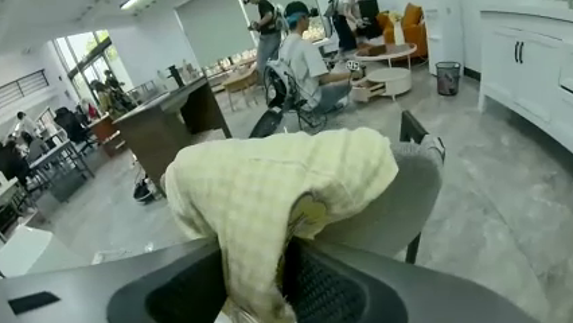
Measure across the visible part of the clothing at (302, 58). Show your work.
Actual size ≈ 49.7 cm
Opposite edges: (289, 35), (321, 92)
Size in the image = √((321 − 289)² + (92 − 35)²) = 65 px
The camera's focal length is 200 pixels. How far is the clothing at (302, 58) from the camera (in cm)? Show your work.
Distance from the camera = focal length × actual size / size in the image = 200 × 49.7 / 65 = 152.9 cm
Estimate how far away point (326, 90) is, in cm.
160.0
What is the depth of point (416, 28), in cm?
197.1
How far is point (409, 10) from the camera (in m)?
2.072
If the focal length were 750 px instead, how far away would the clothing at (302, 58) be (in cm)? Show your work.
Distance from the camera = focal length × actual size / size in the image = 750 × 49.7 / 65 = 573.5 cm
